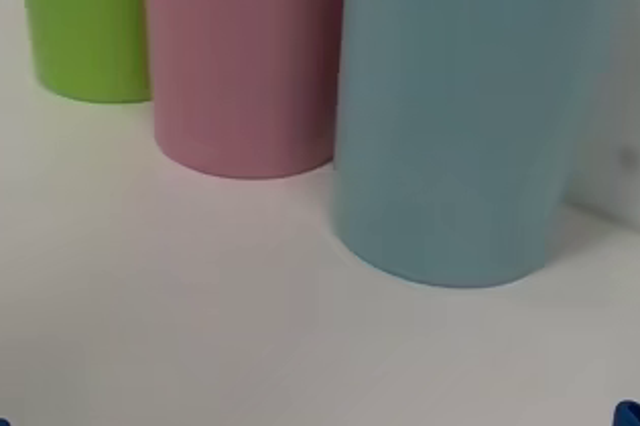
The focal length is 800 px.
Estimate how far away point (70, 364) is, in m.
0.411
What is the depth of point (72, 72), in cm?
66.1
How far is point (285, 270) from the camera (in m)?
0.490
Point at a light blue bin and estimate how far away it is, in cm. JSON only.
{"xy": [474, 33], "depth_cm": 40.0}
